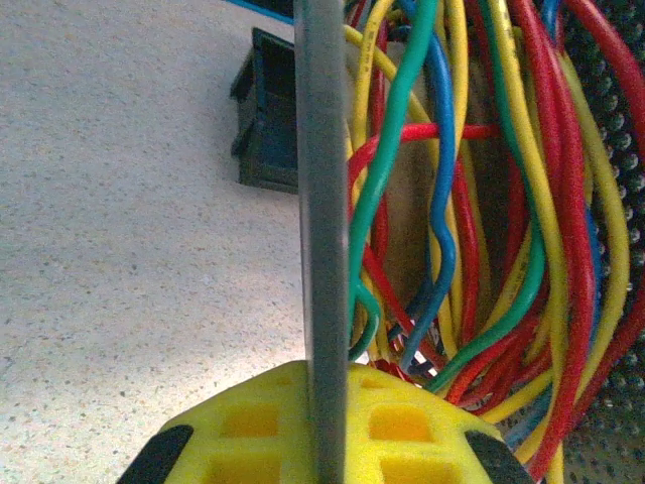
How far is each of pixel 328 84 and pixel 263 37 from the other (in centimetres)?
45.5

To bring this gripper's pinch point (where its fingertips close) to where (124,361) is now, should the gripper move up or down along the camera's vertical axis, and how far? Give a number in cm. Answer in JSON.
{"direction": "down", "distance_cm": 6.2}

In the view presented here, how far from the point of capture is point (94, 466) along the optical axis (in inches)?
10.82

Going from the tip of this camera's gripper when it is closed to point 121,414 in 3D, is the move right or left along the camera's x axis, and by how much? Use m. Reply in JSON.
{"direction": "left", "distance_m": 0.154}

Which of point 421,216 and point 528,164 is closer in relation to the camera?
point 528,164

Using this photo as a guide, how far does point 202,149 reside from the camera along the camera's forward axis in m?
0.433

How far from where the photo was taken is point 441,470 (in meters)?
0.057

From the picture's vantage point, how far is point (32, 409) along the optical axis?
0.270 metres

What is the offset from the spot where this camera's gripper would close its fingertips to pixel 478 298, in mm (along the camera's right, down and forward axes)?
(52, -15, 39)

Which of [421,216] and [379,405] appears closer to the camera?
[379,405]

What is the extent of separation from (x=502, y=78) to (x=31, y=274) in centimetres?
34.5

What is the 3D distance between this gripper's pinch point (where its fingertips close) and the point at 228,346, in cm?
28.7

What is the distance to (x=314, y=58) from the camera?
4.8 centimetres

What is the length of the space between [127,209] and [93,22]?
9.07 inches

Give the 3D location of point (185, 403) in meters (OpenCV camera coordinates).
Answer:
(-0.113, 0.134, 0.322)

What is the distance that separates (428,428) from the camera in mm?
65

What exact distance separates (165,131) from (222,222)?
0.116 meters

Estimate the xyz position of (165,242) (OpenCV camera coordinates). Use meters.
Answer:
(-0.148, 0.001, 0.369)

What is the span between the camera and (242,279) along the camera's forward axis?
395mm

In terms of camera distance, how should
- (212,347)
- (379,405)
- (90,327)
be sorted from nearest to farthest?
(379,405) < (90,327) < (212,347)

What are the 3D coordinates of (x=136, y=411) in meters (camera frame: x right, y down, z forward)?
(-0.144, 0.132, 0.301)

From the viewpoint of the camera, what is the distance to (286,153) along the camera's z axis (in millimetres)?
487

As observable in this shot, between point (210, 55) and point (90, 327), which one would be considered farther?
point (210, 55)

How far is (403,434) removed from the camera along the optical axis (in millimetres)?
71

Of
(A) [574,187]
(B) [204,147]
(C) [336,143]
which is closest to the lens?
(C) [336,143]

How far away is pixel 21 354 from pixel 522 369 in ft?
1.057

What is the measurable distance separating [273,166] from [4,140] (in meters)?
0.234
